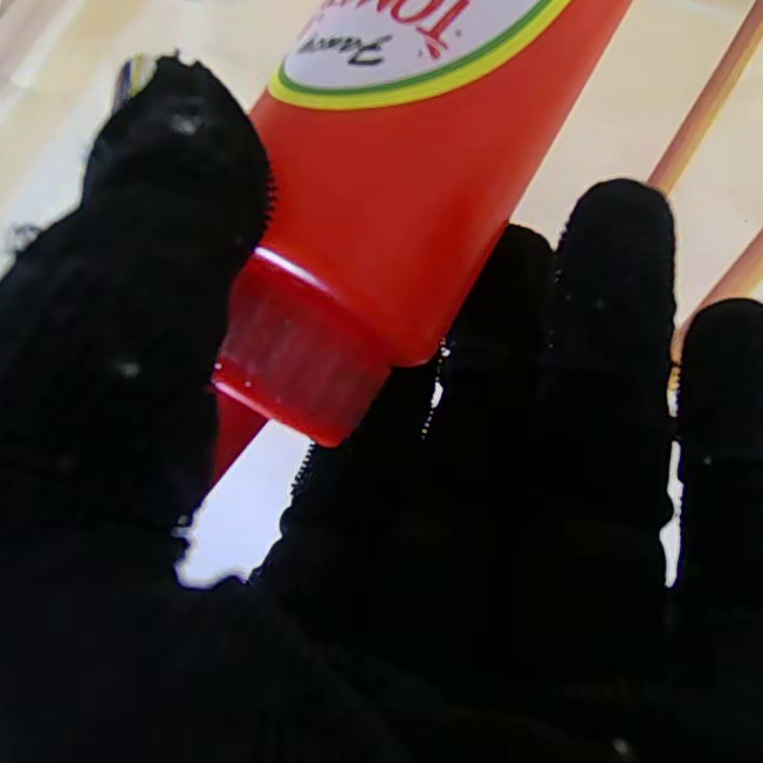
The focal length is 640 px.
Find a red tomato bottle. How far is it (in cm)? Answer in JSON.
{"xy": [411, 109], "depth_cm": 10.7}
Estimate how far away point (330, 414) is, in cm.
10.5
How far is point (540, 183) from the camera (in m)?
0.306
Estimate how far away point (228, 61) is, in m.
0.339
